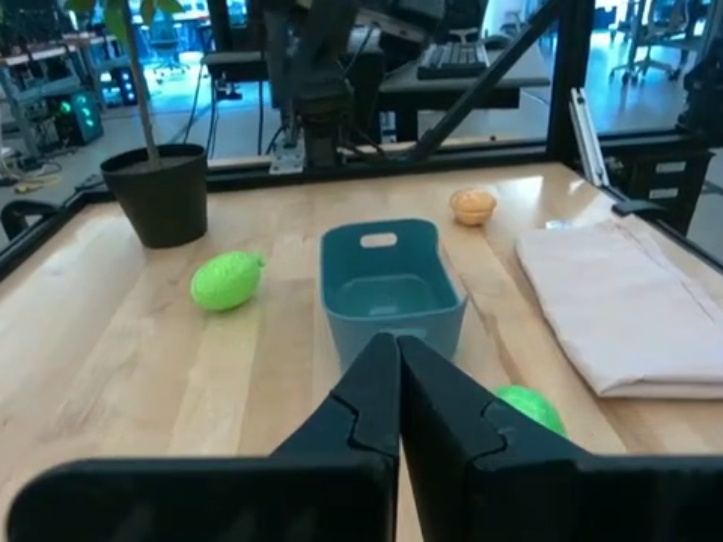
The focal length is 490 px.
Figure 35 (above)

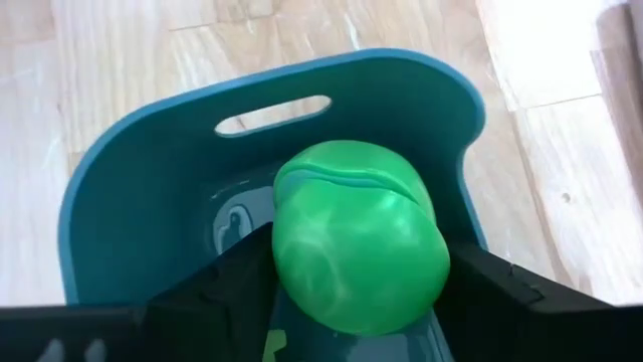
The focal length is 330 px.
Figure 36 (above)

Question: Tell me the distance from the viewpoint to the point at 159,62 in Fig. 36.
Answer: I'd say 12.6 cm.

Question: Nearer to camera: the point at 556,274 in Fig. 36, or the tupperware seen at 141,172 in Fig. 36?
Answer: The tupperware seen at 141,172 in Fig. 36.

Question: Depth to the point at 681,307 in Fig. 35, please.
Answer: Approximately 38.0 cm.

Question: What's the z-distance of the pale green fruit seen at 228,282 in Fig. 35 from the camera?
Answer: Around 43.3 cm.

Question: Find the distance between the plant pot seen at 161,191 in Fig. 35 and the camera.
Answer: Roughly 53.6 cm.

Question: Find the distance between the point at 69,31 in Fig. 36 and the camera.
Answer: 12.6 cm from the camera.

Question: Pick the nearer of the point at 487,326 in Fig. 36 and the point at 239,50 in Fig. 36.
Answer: The nearer one is the point at 487,326 in Fig. 36.

